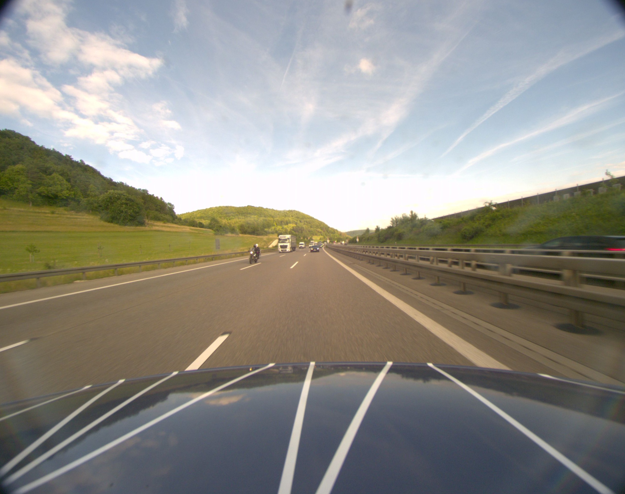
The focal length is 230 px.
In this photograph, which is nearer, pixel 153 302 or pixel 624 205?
pixel 153 302

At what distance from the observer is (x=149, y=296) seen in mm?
8202

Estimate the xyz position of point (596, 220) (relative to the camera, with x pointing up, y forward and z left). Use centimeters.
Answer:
(265, 2313, -2884)

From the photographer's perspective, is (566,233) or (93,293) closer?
(93,293)

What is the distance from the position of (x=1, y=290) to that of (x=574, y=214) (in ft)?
154

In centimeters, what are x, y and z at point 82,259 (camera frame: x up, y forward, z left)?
(-216, 4012, 4028)

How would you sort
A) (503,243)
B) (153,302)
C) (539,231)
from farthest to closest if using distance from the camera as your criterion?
1. (503,243)
2. (539,231)
3. (153,302)

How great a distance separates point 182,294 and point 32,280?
7840 millimetres

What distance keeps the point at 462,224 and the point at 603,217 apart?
65.3 ft

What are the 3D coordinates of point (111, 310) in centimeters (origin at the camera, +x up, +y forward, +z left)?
(-179, 646, 568)

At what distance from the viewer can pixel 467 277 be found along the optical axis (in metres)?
9.22

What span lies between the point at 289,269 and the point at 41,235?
82.5 metres

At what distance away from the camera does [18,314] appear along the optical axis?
6.34 meters

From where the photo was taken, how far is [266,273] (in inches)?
542

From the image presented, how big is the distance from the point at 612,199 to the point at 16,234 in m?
110

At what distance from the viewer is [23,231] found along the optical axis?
61290 mm

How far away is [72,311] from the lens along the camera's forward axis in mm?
6504

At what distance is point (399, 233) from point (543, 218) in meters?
44.6

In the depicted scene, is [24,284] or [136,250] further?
[136,250]

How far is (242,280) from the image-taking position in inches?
446

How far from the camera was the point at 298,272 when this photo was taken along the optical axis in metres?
14.1

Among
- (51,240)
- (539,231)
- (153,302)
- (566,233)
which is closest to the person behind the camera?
(153,302)

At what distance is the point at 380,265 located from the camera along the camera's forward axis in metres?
14.2
